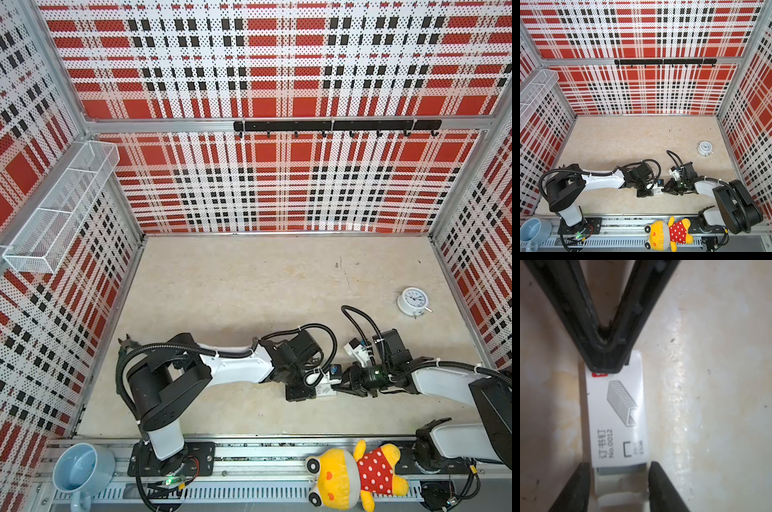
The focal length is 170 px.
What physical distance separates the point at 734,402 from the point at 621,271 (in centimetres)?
10.3

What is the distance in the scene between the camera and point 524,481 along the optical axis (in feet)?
0.309

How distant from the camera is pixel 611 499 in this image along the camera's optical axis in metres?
0.089

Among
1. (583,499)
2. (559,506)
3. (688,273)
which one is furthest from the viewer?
(688,273)

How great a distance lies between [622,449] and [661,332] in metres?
0.068

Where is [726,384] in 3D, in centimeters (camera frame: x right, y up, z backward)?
(4.9, 0.1, -11.8)

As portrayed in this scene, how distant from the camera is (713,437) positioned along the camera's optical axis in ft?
0.383

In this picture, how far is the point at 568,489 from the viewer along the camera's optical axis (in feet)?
0.238

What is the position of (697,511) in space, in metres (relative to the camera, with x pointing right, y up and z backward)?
(0.029, -0.070, -0.115)

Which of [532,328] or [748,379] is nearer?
[532,328]

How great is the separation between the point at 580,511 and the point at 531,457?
1.65 inches

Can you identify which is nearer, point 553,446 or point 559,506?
point 559,506

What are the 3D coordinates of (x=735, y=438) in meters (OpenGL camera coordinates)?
(0.053, -0.030, -0.120)

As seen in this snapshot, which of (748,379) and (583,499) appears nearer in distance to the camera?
(583,499)

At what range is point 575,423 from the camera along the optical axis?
0.326ft

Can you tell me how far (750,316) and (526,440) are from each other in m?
0.155

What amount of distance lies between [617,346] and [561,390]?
4.8cm

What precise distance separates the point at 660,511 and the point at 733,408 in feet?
0.247

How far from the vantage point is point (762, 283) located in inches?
4.80

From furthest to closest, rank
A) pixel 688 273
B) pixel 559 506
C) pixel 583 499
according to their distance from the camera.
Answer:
1. pixel 688 273
2. pixel 583 499
3. pixel 559 506

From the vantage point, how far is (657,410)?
109mm

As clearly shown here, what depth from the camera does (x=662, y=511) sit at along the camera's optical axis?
69mm

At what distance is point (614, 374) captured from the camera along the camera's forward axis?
0.287ft
